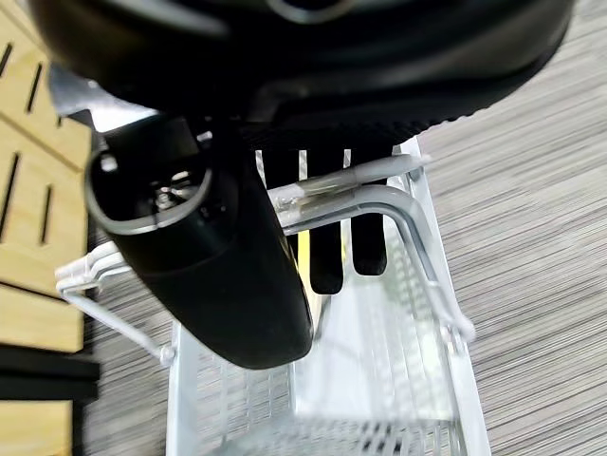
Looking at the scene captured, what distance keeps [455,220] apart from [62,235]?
100.6cm

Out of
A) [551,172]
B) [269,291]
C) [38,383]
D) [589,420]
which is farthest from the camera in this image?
[551,172]

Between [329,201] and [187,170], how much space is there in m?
0.054

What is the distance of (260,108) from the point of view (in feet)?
0.169

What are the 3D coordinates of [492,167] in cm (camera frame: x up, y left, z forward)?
(17.5, -47.8, 72.0)

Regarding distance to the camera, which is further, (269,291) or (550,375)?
(550,375)

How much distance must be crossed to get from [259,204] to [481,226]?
731mm

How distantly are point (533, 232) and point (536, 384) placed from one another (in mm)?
311

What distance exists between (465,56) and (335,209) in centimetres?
5.9

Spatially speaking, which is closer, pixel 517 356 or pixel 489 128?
pixel 517 356

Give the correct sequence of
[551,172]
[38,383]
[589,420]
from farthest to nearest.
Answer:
[551,172] > [38,383] > [589,420]

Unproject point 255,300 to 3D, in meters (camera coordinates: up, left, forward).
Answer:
(-0.015, 0.011, 0.069)

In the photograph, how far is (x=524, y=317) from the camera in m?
0.557

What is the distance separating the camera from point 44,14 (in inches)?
1.66

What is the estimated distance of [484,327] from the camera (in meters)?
0.566

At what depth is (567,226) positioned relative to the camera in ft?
2.011

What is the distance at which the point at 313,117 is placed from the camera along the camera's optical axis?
54 mm

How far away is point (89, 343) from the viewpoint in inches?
28.53

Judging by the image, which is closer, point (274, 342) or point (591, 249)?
point (274, 342)

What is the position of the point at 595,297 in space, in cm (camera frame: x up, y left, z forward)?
(-11.6, -56.0, 54.1)

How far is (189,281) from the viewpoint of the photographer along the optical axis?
0.198ft

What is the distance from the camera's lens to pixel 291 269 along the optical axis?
0.076 m

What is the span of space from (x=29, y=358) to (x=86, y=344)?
0.530 ft
